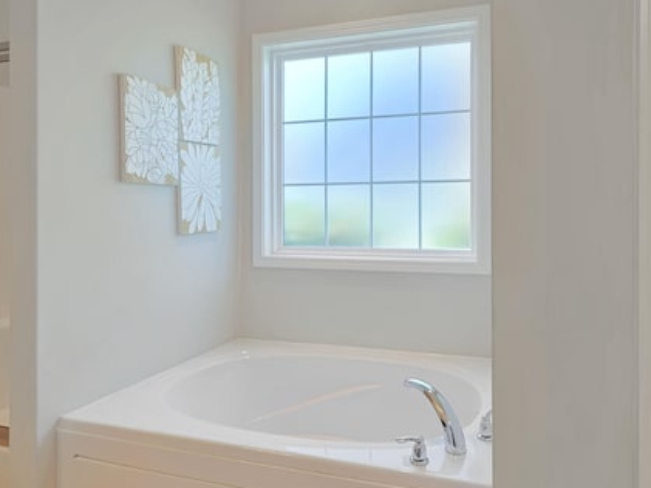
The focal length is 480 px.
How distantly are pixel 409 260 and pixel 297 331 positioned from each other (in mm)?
756

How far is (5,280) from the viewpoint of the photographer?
256 cm

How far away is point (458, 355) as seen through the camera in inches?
91.9

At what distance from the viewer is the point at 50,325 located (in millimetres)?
1821

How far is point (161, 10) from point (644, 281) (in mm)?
2241

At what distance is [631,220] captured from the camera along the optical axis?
2.83 ft

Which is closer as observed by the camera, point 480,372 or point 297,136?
point 480,372

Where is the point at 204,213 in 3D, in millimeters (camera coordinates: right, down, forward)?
(-595, -156, 2516)

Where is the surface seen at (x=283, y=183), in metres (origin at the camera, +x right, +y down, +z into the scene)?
(-0.23, -0.36, 2.85)

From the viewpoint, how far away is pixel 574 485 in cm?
93

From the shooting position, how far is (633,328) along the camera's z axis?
87cm

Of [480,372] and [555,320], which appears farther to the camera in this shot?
[480,372]

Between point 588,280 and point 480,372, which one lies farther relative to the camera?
point 480,372

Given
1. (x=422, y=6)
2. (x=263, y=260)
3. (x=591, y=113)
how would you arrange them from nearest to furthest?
(x=591, y=113), (x=422, y=6), (x=263, y=260)

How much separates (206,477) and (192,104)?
1.65 m

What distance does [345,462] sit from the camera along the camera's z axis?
1.41 metres

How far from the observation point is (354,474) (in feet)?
4.56

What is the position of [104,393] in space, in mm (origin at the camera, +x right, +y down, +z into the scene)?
(-851, 581, 2026)

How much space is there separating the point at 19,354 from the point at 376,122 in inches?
73.5

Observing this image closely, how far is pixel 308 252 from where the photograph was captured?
2.75 meters

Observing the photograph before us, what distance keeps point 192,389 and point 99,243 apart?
76cm

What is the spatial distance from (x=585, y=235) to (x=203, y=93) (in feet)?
6.75

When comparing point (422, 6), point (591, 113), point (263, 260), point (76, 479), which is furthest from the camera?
point (263, 260)
